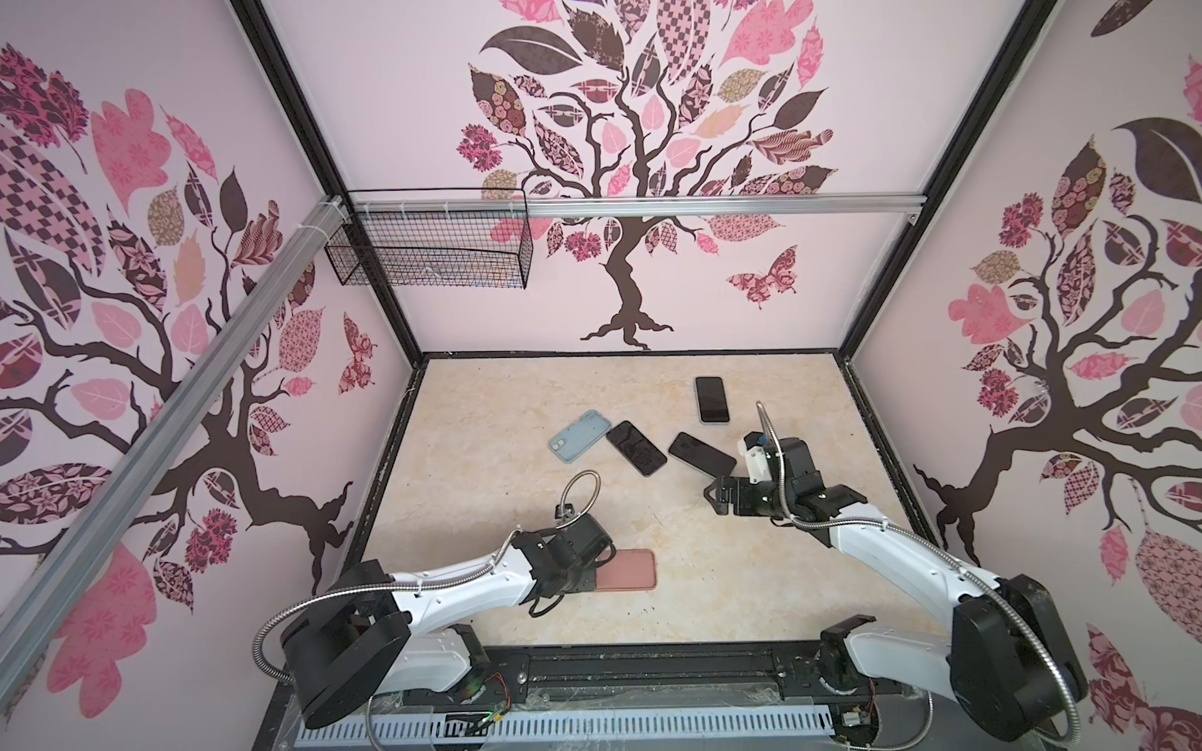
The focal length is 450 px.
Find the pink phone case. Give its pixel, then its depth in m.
(712, 405), 1.140 m
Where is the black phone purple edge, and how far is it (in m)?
(645, 462), 1.001 m
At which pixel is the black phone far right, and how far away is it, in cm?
(706, 458), 103.6 cm
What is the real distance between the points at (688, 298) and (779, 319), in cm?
25.1
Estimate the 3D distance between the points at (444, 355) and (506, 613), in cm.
72.1
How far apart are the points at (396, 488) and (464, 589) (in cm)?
56.8
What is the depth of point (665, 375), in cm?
119.9
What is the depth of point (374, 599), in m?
0.47
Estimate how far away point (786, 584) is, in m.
0.86
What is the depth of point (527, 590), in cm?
57.6
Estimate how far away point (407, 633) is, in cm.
45.5
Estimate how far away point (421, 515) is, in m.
0.94
